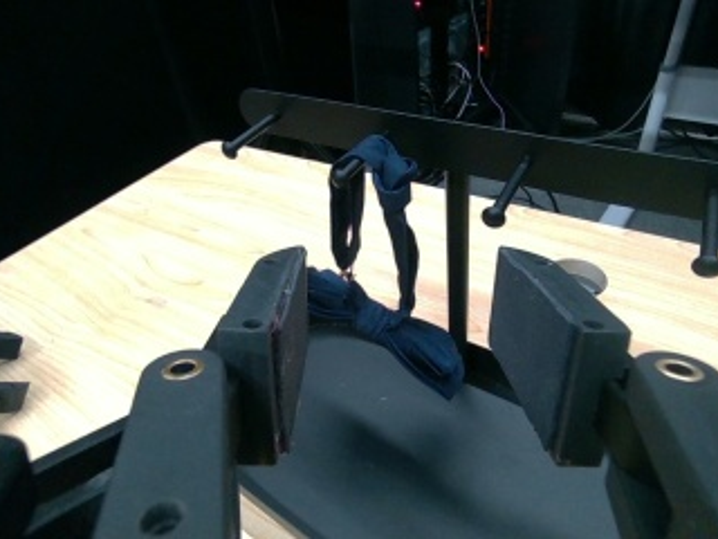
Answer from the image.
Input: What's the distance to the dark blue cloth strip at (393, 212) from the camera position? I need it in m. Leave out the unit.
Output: 0.215
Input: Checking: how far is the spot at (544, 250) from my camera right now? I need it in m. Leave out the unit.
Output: 0.430
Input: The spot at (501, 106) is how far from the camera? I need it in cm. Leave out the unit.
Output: 183.6
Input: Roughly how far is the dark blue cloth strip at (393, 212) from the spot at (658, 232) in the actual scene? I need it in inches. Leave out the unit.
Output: 56.4
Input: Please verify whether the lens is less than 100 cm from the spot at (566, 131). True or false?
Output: False
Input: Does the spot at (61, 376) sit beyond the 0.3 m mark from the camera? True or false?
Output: True
